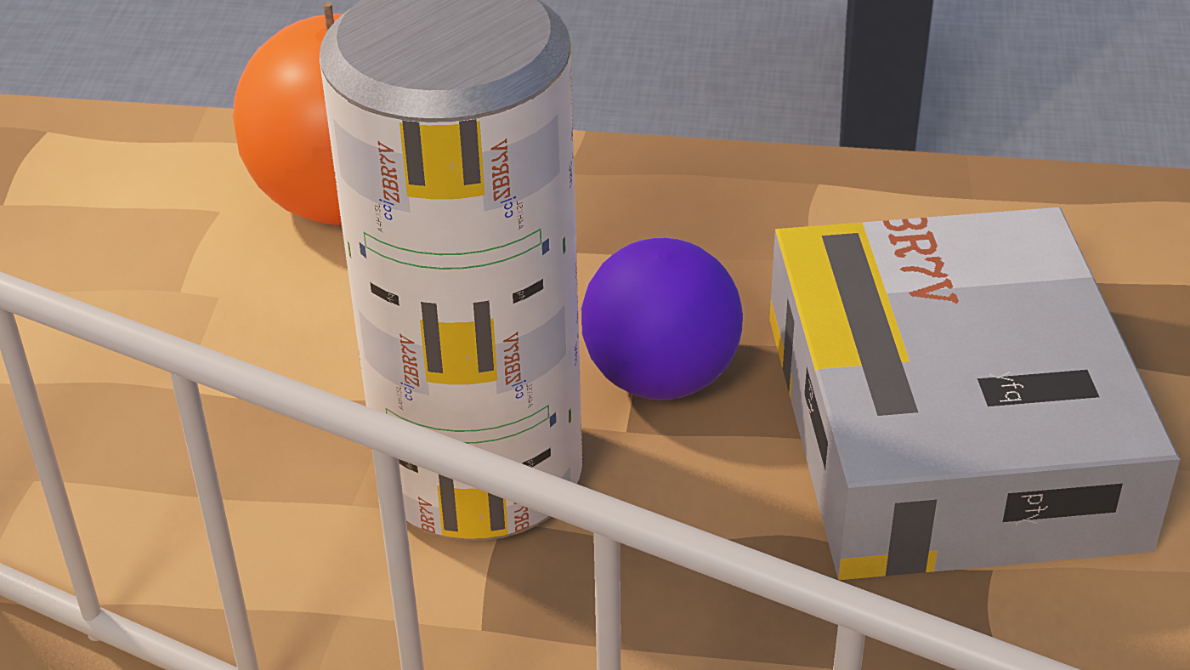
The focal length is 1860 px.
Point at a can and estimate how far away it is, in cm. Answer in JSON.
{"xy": [461, 236], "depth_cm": 39.4}
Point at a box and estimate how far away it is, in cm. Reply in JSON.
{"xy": [965, 394], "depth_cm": 45.0}
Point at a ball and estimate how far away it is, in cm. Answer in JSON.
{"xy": [661, 319], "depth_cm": 47.0}
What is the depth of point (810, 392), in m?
0.467
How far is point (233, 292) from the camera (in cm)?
53.6
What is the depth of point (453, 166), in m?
0.381
